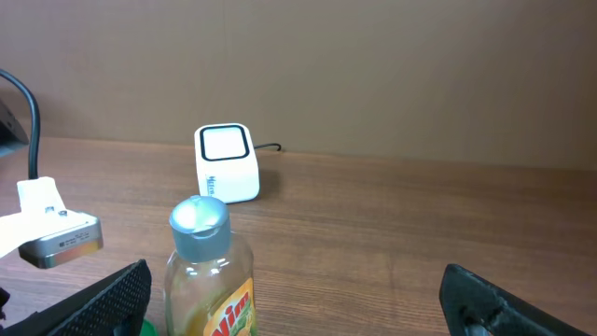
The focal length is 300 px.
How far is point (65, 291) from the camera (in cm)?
31.0
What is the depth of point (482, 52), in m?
0.50
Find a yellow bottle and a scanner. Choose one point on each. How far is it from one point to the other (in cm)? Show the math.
Yellow bottle: at (210, 271), depth ~ 16.3 cm
Scanner: at (227, 163), depth ~ 45.0 cm
Gap in the image plane ~ 8.3 cm
Depth gap = 45.0 - 16.3 = 28.7 cm
Distance = sqrt(gap in the image plane**2 + depth gap**2) = sqrt(8.3**2 + 28.7**2) = 29.9 cm
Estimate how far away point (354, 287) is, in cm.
32.2
